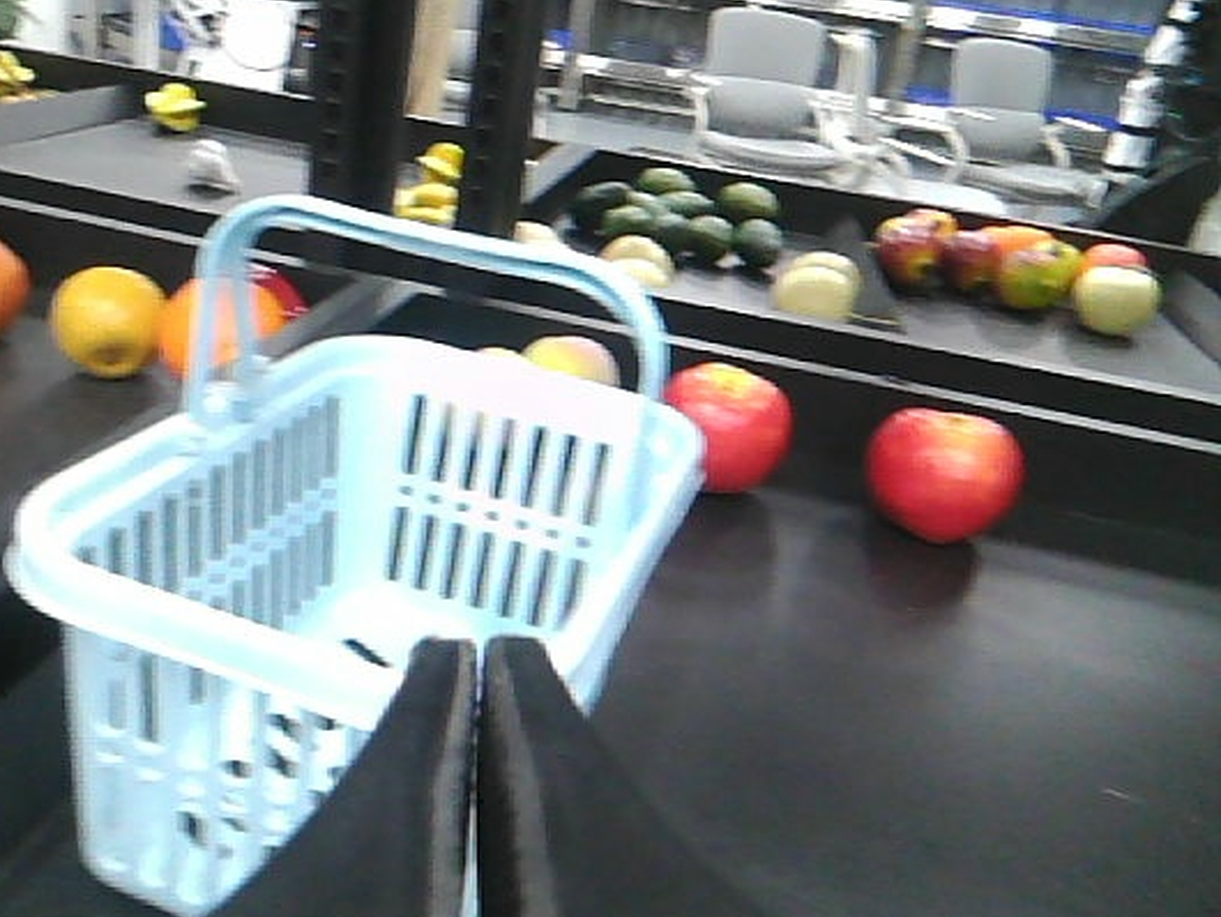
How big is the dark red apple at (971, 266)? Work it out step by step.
Physical size ≈ 7.5 cm
Edges: (971, 231), (971, 291)
Apparent size = 291 - 231 = 60 px
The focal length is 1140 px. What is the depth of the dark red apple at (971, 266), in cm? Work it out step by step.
Distance = focal length · physical size / apparent size = 1140 · 7.5 / 60 = 142.5 cm
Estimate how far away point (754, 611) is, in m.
0.69
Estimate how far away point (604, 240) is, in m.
1.47
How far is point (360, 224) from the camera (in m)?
0.41
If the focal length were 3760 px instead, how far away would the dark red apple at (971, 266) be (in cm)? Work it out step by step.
Distance = focal length · physical size / apparent size = 3760 · 7.5 / 60 = 470.0 cm
